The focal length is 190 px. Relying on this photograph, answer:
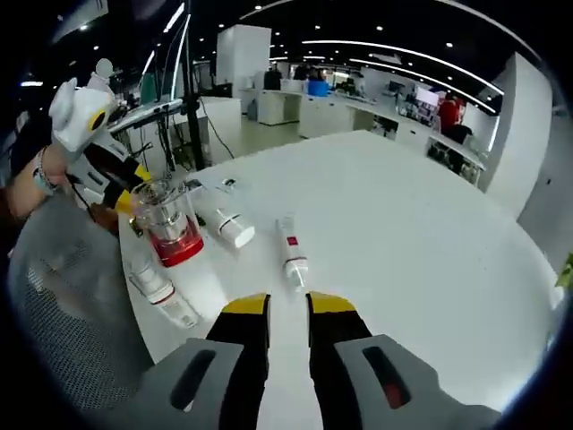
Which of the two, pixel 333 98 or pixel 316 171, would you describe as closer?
pixel 316 171

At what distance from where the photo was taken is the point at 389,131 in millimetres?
3067

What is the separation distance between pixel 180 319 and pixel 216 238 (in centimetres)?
15.2

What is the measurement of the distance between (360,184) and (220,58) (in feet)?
15.298

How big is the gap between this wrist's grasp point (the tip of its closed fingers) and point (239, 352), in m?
0.081

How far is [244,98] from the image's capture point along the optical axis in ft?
11.533

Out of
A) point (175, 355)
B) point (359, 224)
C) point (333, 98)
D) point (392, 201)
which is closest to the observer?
point (175, 355)

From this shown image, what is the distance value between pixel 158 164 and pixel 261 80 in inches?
112.93

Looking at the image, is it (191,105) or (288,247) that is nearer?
(288,247)

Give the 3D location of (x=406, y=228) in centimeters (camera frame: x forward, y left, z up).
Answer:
(32.9, -23.8, -3.5)

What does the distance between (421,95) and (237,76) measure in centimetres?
429.8

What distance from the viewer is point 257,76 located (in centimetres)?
316.8

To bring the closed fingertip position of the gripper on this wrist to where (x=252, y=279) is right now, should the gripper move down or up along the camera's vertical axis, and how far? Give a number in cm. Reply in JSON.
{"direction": "down", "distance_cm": 3.3}

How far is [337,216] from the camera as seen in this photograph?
34.6 centimetres

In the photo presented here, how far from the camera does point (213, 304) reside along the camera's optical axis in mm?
199

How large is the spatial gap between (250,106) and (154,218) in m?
4.188

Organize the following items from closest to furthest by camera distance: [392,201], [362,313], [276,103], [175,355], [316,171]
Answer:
[175,355] < [362,313] < [392,201] < [316,171] < [276,103]

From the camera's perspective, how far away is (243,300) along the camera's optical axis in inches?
3.79

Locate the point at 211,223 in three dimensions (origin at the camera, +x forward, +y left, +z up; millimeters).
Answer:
(283, 121, -19)

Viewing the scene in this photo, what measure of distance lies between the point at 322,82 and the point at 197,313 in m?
3.173

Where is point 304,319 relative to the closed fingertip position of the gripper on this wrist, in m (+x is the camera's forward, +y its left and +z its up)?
(0.068, -0.008, -0.071)

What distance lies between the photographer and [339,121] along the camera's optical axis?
239.8cm

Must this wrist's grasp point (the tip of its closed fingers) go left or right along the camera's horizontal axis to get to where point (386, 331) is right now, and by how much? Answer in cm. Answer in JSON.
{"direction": "right", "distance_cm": 11.1}

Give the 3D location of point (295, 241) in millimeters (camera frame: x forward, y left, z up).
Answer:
(253, -9, -40)

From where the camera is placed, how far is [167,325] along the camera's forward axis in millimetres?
164

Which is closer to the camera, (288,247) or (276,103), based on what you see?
(288,247)

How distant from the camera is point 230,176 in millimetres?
437
